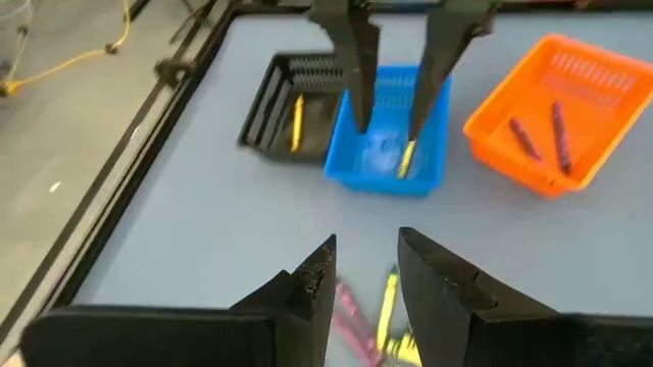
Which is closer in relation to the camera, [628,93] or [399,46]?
[628,93]

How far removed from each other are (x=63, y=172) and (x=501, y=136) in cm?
211.6

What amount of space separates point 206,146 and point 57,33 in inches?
116.36

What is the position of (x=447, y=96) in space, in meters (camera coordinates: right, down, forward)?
(0.125, -0.096, 0.349)

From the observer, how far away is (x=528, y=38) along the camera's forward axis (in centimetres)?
42.2

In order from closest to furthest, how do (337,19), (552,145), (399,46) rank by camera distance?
(337,19) → (552,145) → (399,46)

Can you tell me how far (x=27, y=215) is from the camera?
5.458ft

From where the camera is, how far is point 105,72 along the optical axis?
6.807ft

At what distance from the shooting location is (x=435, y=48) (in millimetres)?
175

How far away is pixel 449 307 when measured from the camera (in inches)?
2.60

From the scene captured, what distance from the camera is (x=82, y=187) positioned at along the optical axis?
1660mm

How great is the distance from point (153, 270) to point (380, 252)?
0.269m

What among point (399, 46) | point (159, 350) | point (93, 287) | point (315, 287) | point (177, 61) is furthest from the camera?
point (177, 61)

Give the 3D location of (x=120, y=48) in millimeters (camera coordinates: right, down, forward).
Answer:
(-1381, -916, 2166)

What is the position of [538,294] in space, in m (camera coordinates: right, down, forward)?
(0.186, 0.096, 0.292)

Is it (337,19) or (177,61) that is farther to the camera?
(177,61)

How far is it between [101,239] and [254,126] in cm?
24.8

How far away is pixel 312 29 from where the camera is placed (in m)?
0.529

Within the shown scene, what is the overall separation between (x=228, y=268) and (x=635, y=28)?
0.556 m

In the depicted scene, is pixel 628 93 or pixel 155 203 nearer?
pixel 628 93

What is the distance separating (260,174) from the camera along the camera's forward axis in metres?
0.421

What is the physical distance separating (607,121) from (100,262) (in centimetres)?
61.1

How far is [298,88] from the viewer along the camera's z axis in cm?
47.4
